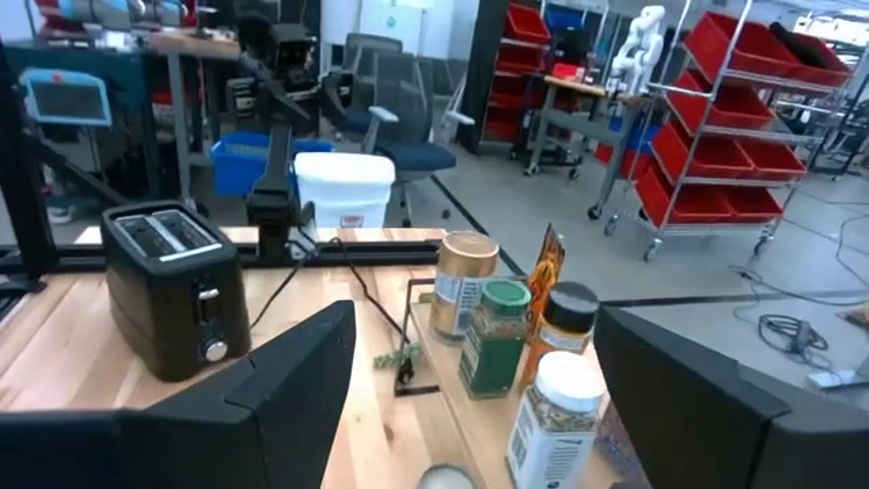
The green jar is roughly 4.9 cm across.
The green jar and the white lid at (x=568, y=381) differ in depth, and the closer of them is the white lid.
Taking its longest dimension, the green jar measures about 11.3 cm.
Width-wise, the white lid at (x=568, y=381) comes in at 4.2 cm.
